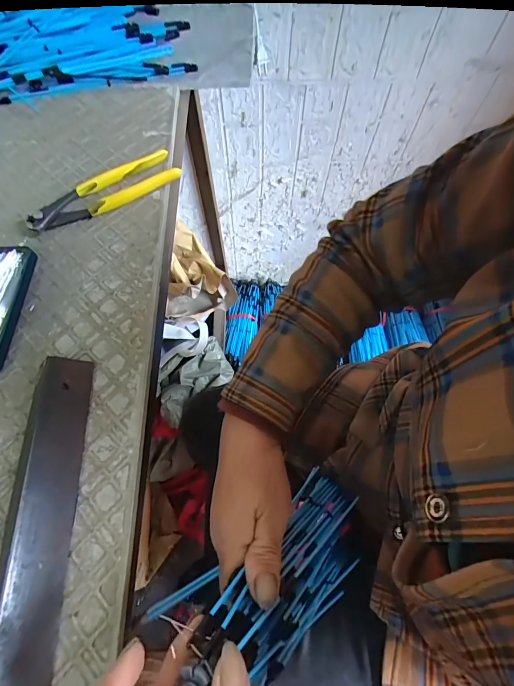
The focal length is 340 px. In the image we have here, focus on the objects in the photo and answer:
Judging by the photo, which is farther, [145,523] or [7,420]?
[145,523]

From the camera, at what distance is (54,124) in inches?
16.77

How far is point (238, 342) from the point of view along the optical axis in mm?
1046

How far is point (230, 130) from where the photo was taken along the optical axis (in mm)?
698

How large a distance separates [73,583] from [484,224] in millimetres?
352

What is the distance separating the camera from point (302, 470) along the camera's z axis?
0.45m

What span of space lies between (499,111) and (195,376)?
0.88 metres

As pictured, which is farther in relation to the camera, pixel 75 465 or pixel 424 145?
pixel 424 145

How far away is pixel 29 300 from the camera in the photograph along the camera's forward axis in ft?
1.07

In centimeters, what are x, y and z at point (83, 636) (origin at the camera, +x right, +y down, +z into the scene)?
(-11.3, 19.1, 22.5)

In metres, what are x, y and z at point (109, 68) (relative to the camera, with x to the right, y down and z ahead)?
(-0.191, -0.355, 0.445)

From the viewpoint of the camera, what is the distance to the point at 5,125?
424mm

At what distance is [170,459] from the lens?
90.8cm

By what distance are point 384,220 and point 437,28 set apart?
0.55m

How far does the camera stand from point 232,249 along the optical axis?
1.04 metres

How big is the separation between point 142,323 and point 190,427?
25.2 cm

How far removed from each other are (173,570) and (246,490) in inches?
33.84

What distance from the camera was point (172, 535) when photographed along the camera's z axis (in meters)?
0.90

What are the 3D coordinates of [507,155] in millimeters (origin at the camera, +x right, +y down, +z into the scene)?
(140, -104, 192)

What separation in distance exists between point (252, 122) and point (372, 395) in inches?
23.01

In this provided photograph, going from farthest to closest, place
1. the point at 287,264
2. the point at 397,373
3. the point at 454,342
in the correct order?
the point at 287,264 → the point at 397,373 → the point at 454,342

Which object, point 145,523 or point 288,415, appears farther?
point 145,523

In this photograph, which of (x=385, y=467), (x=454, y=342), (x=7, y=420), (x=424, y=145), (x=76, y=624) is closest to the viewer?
(x=454, y=342)
